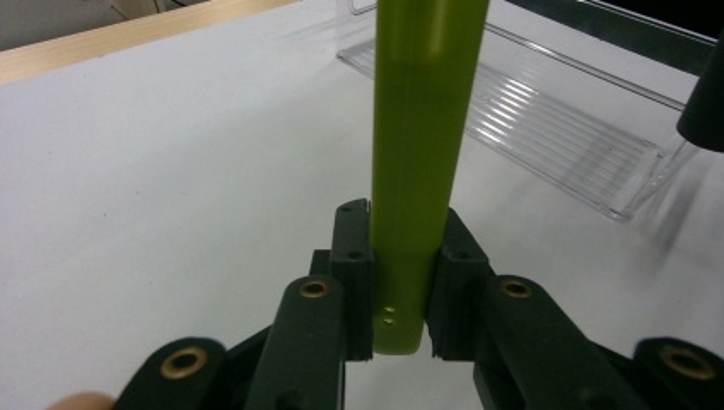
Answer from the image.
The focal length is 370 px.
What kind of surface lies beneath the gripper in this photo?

A plain white surface

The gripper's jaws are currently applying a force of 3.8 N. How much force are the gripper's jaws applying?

The gripper's jaws are applying a force of 3.8 N.

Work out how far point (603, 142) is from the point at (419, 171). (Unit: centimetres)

The distance from point (603, 142) to the point at (419, 171) is 26.9 cm.

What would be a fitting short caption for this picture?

Black gripper holding a green bar

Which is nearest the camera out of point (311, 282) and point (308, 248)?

Checking point (311, 282) against point (308, 248), the one with less depth is point (311, 282).

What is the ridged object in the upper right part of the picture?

A clear plastic tray or rack

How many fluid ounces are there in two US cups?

16 fluid ounces

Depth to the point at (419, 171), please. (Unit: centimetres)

The depth at the point at (419, 171) is 7.0 cm.

